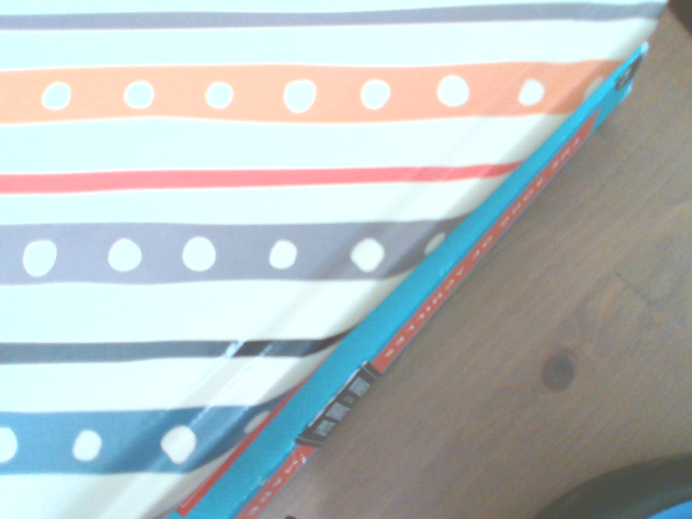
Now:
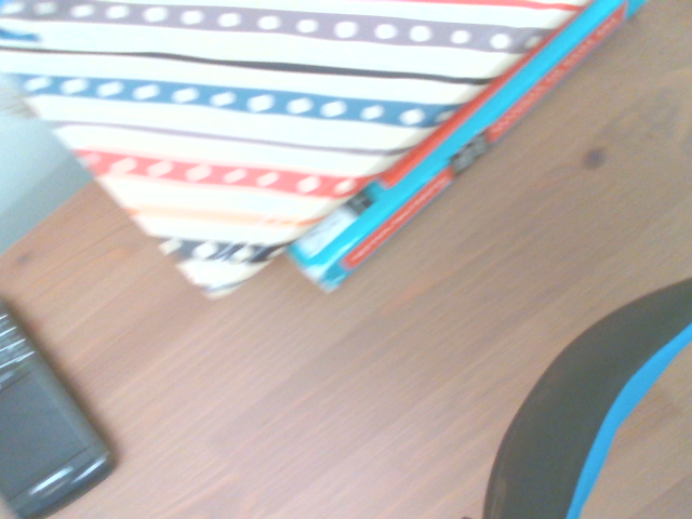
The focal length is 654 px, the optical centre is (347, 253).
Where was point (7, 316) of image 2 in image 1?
out of view
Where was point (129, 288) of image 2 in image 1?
out of view
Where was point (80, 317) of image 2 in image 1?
out of view
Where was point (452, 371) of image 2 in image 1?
out of view
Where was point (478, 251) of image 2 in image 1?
out of view
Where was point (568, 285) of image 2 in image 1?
out of view
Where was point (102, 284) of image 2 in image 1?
out of view
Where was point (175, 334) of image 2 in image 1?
out of view
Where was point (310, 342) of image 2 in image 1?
out of view
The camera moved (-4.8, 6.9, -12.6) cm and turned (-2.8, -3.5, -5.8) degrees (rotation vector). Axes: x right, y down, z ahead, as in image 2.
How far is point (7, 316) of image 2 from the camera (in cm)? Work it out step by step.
In image 1: out of view, so can't triangulate
Estimated depth ≈ 31.3 cm
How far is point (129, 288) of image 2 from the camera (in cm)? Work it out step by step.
In image 1: out of view, so can't triangulate
Estimated depth ≈ 31.4 cm
